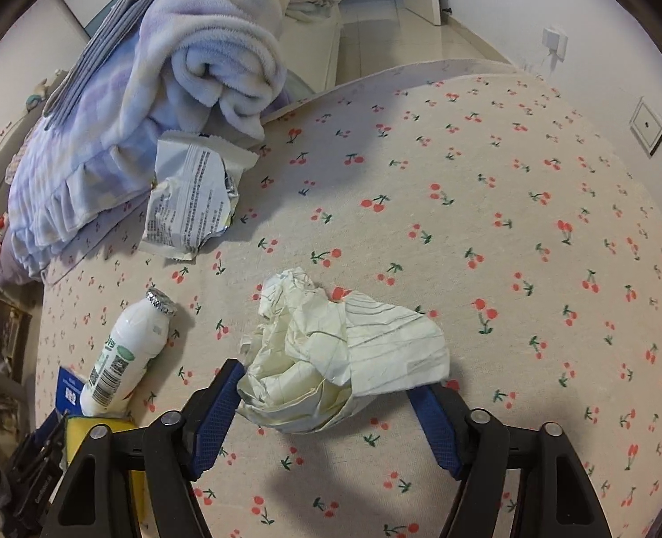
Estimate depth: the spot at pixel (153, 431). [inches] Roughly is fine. approx. 2 inches
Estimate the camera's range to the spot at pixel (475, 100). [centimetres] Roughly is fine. approx. 19 centimetres
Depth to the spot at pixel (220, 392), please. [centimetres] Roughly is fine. approx. 8 centimetres
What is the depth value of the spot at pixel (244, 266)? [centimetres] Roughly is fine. approx. 17 centimetres
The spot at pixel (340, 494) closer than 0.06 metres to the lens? no
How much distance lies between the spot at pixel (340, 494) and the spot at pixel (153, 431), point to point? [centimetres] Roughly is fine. approx. 10 centimetres
